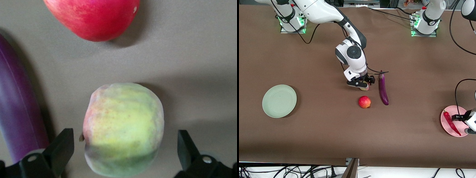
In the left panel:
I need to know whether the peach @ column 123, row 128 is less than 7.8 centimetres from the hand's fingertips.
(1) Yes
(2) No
(1)
